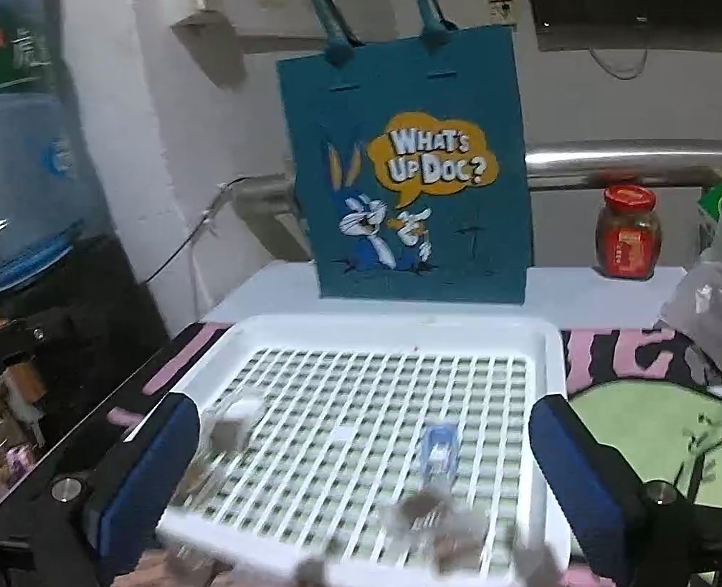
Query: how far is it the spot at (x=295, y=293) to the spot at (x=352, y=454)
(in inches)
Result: 12.6 inches or so.
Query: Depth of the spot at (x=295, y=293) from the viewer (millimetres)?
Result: The depth is 590 millimetres.
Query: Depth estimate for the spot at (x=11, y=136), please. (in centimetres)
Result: Depth: 36.6 centimetres.
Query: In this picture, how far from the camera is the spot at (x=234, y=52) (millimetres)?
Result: Approximately 629 millimetres.
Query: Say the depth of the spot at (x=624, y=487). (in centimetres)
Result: Looks like 7.1 centimetres.
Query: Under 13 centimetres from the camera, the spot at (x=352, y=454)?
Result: no
